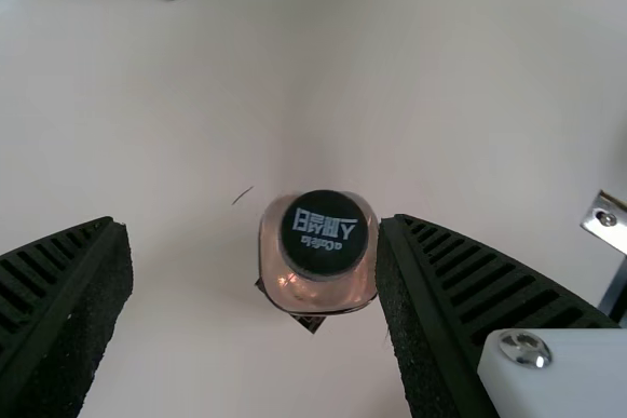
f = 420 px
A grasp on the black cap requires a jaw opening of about 3.8 cm.
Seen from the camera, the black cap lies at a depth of 18.5 cm.
